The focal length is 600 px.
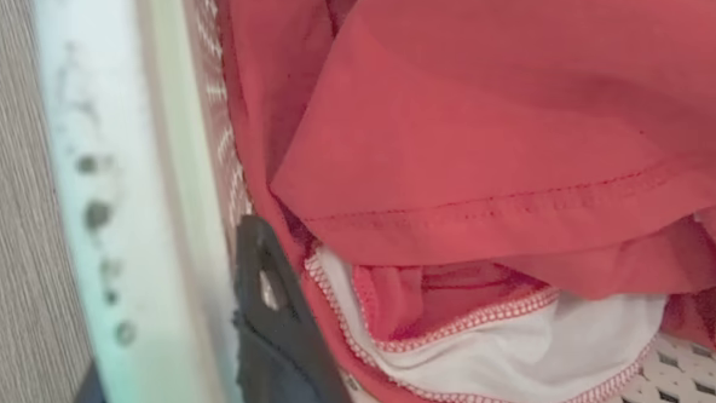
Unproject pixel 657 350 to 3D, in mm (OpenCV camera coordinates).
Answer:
(95, 48, 216)

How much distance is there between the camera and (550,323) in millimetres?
190

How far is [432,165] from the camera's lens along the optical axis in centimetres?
15.3

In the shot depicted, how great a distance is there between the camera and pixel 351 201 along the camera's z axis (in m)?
0.16

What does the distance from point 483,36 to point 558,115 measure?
0.03 m

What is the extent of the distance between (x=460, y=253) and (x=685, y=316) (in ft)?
0.31

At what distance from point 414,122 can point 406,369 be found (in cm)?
7.1

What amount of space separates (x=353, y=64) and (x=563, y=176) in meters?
0.06

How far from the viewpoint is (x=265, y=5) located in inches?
6.40

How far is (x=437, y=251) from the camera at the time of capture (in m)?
0.16

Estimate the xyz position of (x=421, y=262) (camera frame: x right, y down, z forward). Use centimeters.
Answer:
(1.6, 1.5, 16.2)

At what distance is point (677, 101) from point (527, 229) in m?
0.04

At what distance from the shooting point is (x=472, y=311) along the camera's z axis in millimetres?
177

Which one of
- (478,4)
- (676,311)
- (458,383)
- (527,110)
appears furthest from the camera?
(676,311)

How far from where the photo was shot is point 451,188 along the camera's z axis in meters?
0.16

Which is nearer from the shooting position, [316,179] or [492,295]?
[316,179]

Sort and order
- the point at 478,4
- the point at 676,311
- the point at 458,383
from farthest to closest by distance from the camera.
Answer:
the point at 676,311 → the point at 458,383 → the point at 478,4

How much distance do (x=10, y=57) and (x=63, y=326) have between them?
17.5 centimetres

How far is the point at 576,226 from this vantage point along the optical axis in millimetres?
161

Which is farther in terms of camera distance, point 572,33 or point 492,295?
point 492,295

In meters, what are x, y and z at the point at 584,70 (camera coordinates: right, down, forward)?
(0.049, -0.029, 0.141)

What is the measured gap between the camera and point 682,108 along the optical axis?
0.15 m

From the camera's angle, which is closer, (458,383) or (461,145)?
(461,145)
